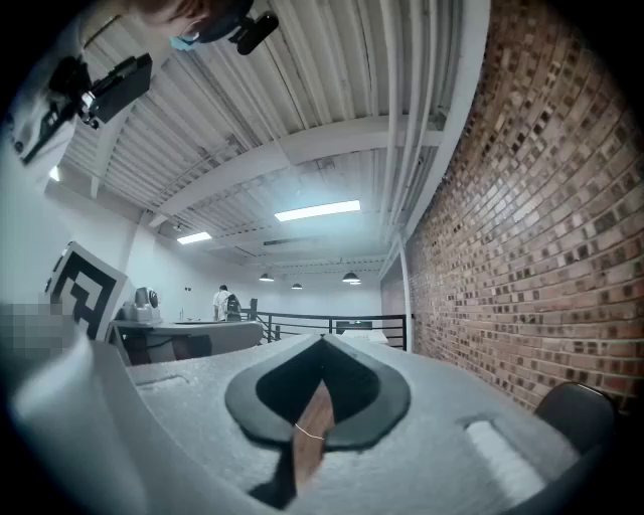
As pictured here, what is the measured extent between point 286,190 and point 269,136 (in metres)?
1.006

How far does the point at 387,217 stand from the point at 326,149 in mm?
2115

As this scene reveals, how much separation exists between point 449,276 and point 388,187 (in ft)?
4.293

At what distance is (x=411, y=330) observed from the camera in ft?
7.561

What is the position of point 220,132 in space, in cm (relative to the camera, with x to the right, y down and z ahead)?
(-122.4, -152.8, 131.5)

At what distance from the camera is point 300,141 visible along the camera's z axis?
1377mm

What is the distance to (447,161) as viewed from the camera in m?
1.068

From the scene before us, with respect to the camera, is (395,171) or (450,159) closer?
(450,159)

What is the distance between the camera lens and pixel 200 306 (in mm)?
4020

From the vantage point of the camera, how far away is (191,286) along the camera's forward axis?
3.822m

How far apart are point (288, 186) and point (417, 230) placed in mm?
2232

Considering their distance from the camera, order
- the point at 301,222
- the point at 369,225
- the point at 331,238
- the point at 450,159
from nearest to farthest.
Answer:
the point at 450,159 < the point at 369,225 < the point at 301,222 < the point at 331,238

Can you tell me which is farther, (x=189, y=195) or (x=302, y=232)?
(x=302, y=232)

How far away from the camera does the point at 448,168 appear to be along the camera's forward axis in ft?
3.576

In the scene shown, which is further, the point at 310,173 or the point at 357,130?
the point at 310,173

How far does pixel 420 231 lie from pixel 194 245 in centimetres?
592.6

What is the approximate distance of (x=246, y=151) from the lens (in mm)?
1656

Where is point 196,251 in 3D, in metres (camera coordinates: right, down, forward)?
(-4.026, -0.218, 4.075)

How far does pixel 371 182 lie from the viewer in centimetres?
223.6

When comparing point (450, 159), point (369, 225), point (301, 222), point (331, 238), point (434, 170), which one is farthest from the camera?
point (331, 238)

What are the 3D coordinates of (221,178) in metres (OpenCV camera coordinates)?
(-1.345, -1.075, 1.686)

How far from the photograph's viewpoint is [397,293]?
3.884 m

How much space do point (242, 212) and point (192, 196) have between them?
1.152m
